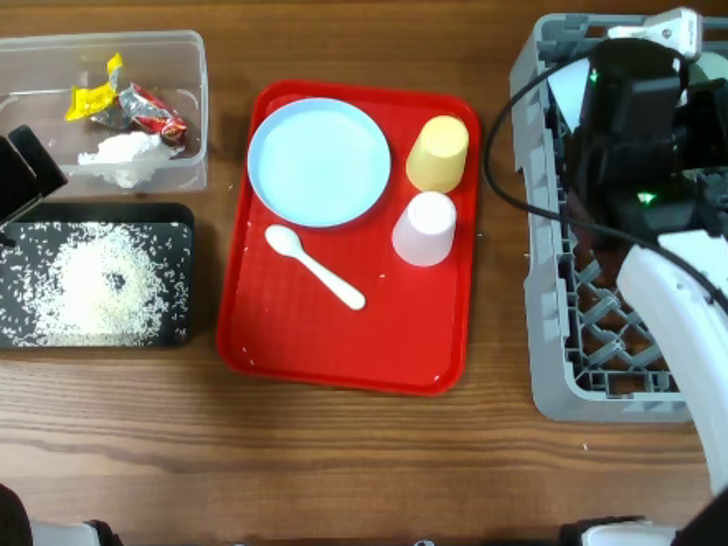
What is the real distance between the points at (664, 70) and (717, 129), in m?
0.111
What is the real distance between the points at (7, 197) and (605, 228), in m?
0.509
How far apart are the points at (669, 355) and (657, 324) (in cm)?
2.3
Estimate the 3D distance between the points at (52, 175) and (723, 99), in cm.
58.4
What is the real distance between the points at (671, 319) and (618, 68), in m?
0.184
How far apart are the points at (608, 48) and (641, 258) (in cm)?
16.7
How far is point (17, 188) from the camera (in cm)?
68.4
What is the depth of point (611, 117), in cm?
55.6
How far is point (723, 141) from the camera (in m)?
0.606
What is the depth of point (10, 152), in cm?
68.1
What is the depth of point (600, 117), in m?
0.563
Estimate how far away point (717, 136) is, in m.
0.609
